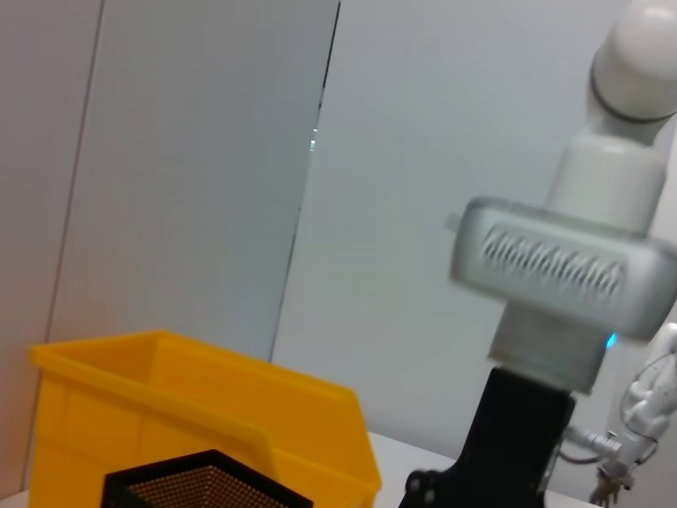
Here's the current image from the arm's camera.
Question: What is the distance between the camera and the spot at pixel (105, 29)? No need to be exact. Say it as you would aloud.
Answer: fifty-one centimetres

Question: What is the distance between the camera and the spot at pixel (316, 271)? No need to be exact. Say it as you would aloud.
Answer: eighty-nine centimetres

Question: What is the distance between the camera and the spot at pixel (319, 35)? No need to be exact. Say it as you would aloud.
Answer: eighty-five centimetres

Question: What is the distance between the camera and the spot at pixel (92, 22)? No need to be exact. Say it as you would aloud.
Answer: fifty centimetres

Question: What is the distance between the camera and the spot at pixel (279, 449)? No need to be exact. Say it as you would aloud.
Answer: fifty-three centimetres

Question: What is the distance between the camera and the spot at pixel (257, 174)? No need to be exact. Say it as you would aloud.
Answer: seventy-seven centimetres

Question: Check whether the distance from the camera to the spot at pixel (525, 105) exceeds 50 centimetres. Write 1 for yes and 0 for no.
Answer: 1

